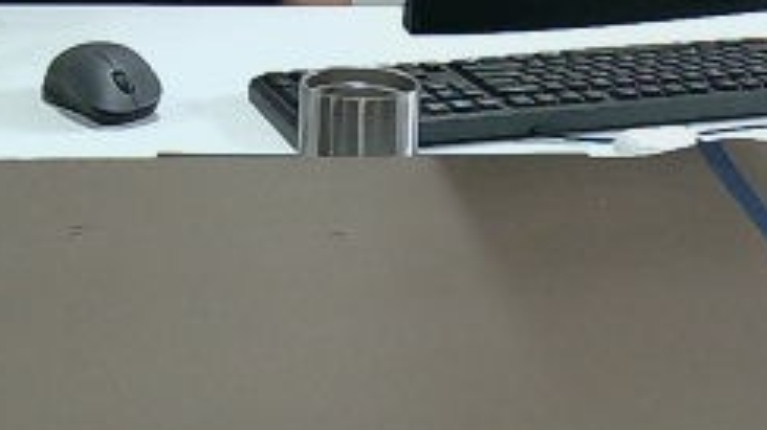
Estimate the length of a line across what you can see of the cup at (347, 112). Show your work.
Physical span ~ 5.6 cm
Edge pixels: (300, 112), (416, 112)
Span in pixels = 416 - 300 = 116 px
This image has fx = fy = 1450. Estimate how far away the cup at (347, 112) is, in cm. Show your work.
Depth = focal length * physical span / span in pixels = 1450 * 5.6 / 116 = 70.0 cm
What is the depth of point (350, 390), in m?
0.45
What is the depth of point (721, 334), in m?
0.50
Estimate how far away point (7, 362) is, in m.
0.47
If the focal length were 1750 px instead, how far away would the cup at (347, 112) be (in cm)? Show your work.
Depth = focal length * physical span / span in pixels = 1750 * 5.6 / 116 = 84.5 cm
